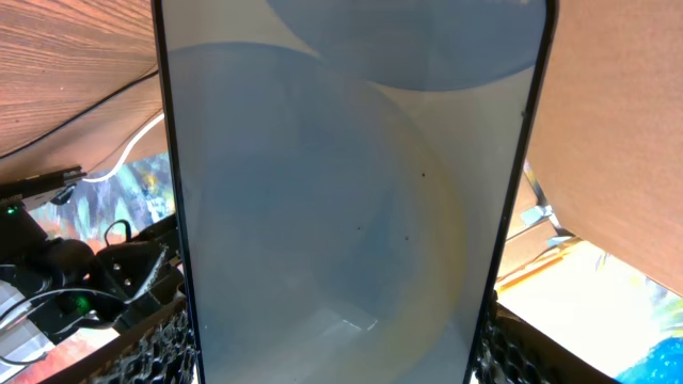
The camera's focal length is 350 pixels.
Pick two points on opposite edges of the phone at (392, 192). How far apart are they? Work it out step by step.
True span ≈ 7.8 cm
Edge pixels: (175, 192), (514, 192)
Span in pixels = 514 - 175 = 339 px
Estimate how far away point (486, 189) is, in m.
0.080
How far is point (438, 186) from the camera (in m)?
0.080
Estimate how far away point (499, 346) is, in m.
0.078
